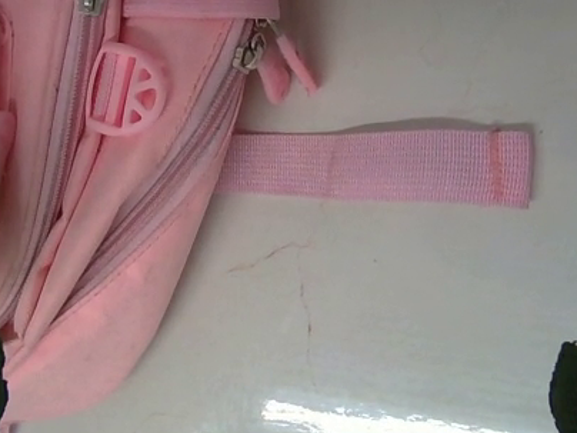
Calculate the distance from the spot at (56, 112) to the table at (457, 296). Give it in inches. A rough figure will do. ~7 inches
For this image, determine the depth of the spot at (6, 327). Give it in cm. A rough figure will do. ~24 centimetres
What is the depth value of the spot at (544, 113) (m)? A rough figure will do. ~0.19 metres
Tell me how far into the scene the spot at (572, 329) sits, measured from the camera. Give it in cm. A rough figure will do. ~19 centimetres
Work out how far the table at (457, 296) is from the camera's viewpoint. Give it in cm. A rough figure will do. ~21 centimetres
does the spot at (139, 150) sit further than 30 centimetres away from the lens no
